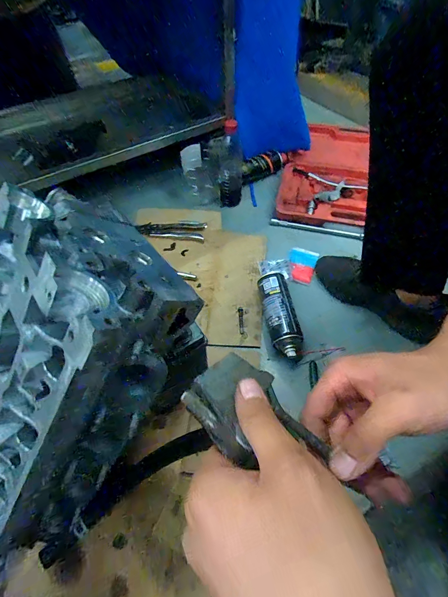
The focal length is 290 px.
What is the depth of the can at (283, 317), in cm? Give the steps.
Edge pixels: (266, 273), (294, 362)
True size ≈ 19.6 cm
Size in pixels = √((294 - 266)² + (362 - 273)²) = 93 px
Depth = focal length · true size / size in pixels = 290 · 19.6 / 93 = 61.1 cm
